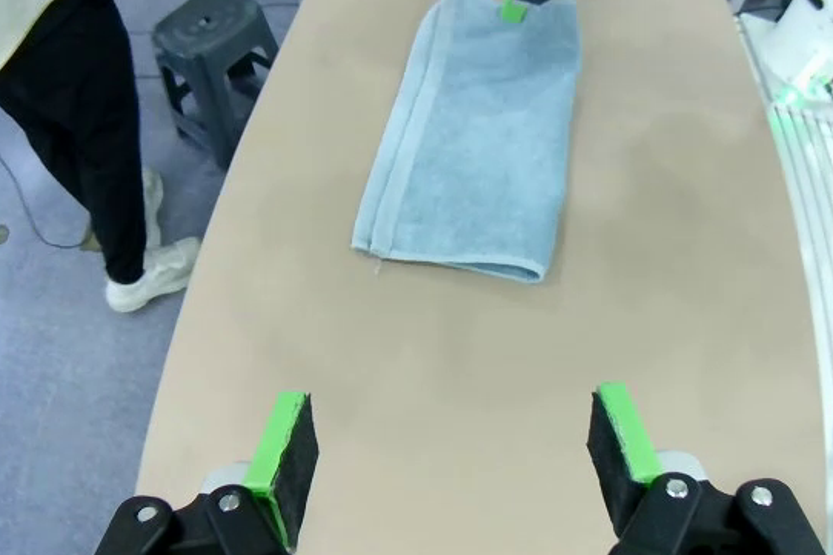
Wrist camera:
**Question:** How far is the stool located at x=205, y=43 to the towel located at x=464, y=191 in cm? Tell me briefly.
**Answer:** It's about 107.4 cm.

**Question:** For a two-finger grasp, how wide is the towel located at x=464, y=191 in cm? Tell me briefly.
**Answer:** Close to 18.1 cm.

